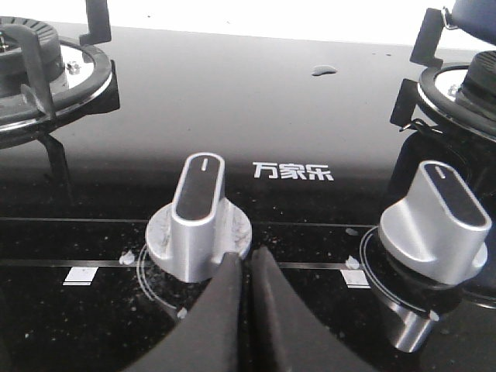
**Does the extended centerline of the gripper come within 0.9 cm of the silver knob located at (198, 217)? Reply YES or NO.**
NO

